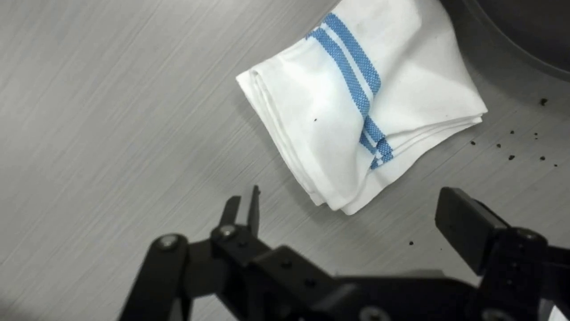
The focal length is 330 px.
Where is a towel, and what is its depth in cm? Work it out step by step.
Location: (363, 95)
Edges: (281, 155), (453, 31)
Span in the image = sqrt((453 - 281)^2 + (155 - 31)^2) = 212 px
Real span: about 16.4 cm
Distance from the camera = focal length * real span / span in the image = 330 * 16.4 / 212 = 25.5 cm
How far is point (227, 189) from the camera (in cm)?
32.6
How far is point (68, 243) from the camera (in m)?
0.354
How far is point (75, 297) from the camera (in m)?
0.381
